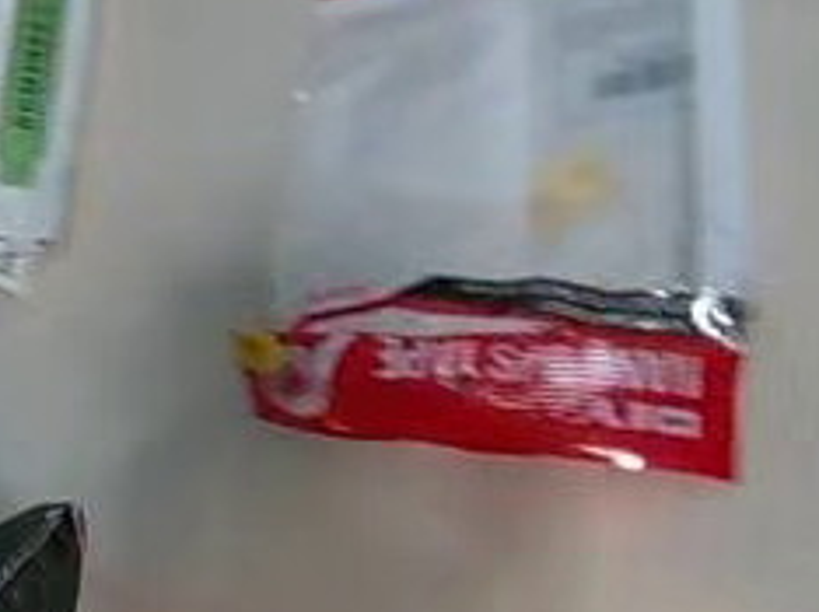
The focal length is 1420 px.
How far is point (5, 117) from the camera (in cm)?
43.8
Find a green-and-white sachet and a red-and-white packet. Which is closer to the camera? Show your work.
Green-and-white sachet: at (15, 75), depth: about 44.5 cm
Red-and-white packet: at (530, 187), depth: about 38.8 cm
Compare the depths: 38.8 < 44.5
Answer: red-and-white packet
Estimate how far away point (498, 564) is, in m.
0.342
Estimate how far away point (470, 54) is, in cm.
41.8
